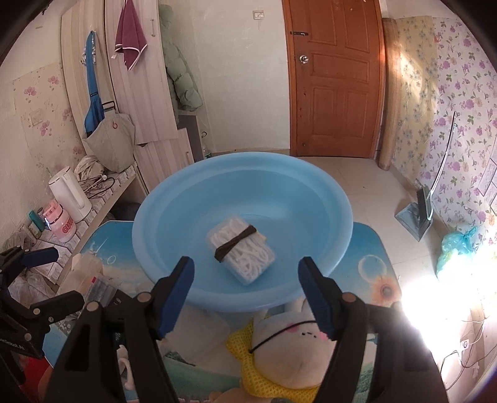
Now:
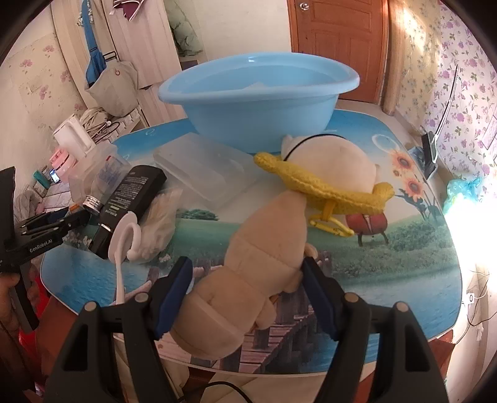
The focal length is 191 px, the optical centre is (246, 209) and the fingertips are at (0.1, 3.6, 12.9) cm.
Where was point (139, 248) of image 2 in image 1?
[133, 384]
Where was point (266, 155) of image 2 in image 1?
[235, 344]
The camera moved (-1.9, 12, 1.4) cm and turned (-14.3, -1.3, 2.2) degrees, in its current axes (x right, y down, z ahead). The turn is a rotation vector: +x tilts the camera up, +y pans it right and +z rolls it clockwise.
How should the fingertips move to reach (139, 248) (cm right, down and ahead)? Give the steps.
Same point in image 1: (133, 384)
Lens distortion: too large to triangulate
Depth ≈ 13.5 cm
Right of the camera ≈ -8.7 cm
Down from the camera ≈ 3.2 cm
From the fingertips = (right, down, depth) - fingertips = (-8.7, 3.2, 13.5) - (0.1, 3.6, 12.9) = (-8.8, -0.4, 0.6) cm
Is that point where the fingertips would close? no
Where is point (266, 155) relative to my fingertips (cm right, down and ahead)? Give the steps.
Same point in image 1: (235, 344)
Lens distortion: too large to triangulate
Depth ≈ 14.8 cm
Right of the camera = (x - centre x) * depth / focal length = (266 - 246) * 14.8 / 191 = 1.5 cm
Down from the camera = (y - centre y) * depth / focal length = (155 - 209) * 14.8 / 191 = -4.2 cm
From the fingertips = (right, down, depth) - fingertips = (1.5, -4.2, 14.8) - (0.1, 3.6, 12.9) = (1.4, -7.8, 1.9) cm
Is that point where the fingertips would close? no
